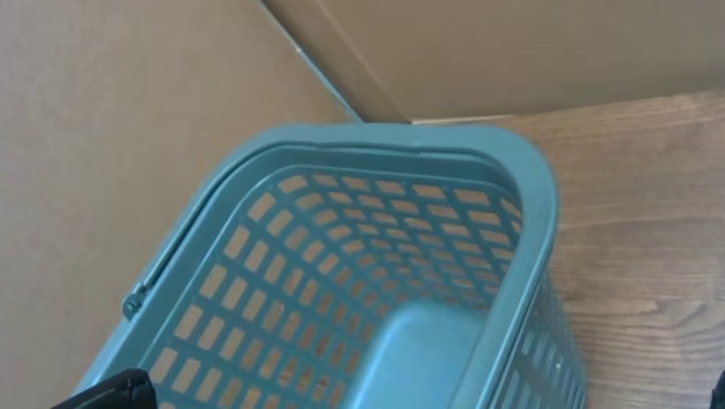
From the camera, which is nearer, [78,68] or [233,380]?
[233,380]

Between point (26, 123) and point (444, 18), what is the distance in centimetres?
45.9

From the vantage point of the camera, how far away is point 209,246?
445 millimetres

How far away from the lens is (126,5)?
0.617 meters

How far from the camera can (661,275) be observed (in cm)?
46.1

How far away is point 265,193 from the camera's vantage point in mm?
463

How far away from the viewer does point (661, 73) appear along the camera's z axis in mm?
566

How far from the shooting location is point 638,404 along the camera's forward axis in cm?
41.4

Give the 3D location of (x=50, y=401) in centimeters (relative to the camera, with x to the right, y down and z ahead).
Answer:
(-30.0, 19.1, 53.8)

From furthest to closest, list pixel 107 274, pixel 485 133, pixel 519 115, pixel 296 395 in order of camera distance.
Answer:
pixel 519 115
pixel 107 274
pixel 296 395
pixel 485 133

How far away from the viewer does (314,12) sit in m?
0.733

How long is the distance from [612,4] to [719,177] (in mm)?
208

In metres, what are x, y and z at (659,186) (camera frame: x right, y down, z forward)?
(0.307, -0.019, 0.511)

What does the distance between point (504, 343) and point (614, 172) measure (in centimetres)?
40.6

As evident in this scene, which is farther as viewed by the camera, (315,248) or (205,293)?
(315,248)

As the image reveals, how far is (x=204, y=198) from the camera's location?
0.447 m

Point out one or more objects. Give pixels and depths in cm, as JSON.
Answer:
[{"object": "basket", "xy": [540, 212], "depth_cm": 24.5}]

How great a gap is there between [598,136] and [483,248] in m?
0.304
